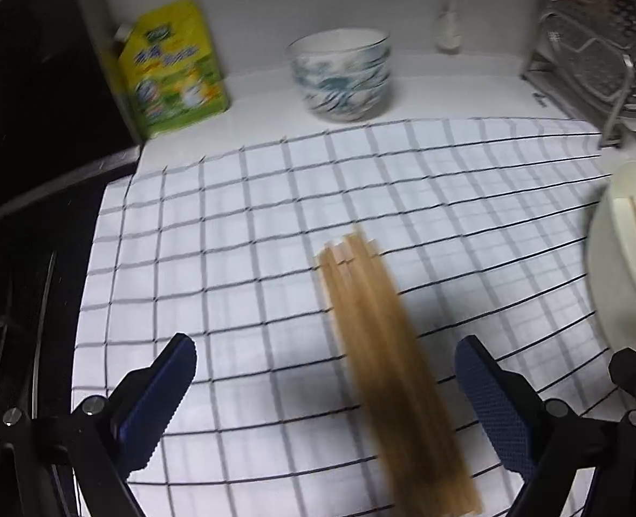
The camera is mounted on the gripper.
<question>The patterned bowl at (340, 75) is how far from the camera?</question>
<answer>31.0 cm</answer>
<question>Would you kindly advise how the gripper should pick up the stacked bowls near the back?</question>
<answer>Please grip them gently but securely and keep them upright, so that the stack doesn't slip or chip.</answer>
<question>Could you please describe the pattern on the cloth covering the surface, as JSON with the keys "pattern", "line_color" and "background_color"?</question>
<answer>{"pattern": "grid", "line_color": "black", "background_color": "white"}</answer>
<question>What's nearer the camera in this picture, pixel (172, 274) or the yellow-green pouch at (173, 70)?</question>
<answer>Pixel (172, 274)</answer>
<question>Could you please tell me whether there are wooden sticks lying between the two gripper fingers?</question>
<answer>Yes, a bundle of wooden sticks is lying between the gripper fingers.</answer>
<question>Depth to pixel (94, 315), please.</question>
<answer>24.9 cm</answer>
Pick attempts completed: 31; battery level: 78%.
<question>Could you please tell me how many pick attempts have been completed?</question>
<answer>31 pick attempts.</answer>
